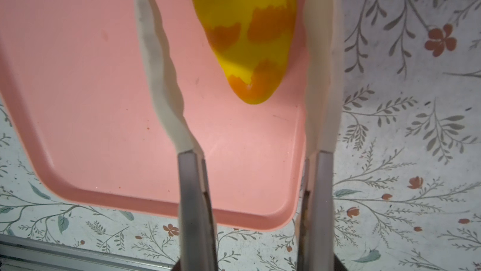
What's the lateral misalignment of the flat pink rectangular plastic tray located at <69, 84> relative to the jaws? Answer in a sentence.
The lateral move that lines the hand up with the flat pink rectangular plastic tray located at <69, 84> is 16.4 centimeters to the left.

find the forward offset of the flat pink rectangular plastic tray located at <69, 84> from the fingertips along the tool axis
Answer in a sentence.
The forward distance from the fingertips along the gripper's axis to the flat pink rectangular plastic tray located at <69, 84> is 11.3 centimeters.

